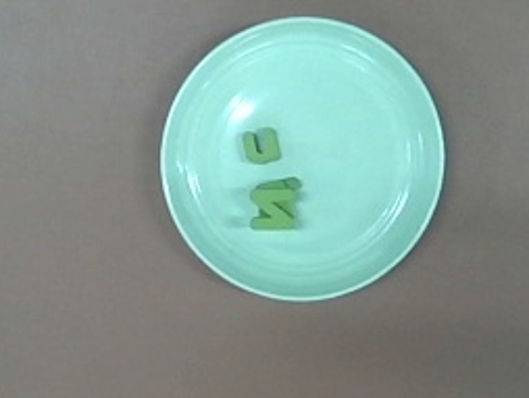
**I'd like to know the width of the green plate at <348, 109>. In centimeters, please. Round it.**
20 cm

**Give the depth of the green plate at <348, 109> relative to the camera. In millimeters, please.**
585 mm

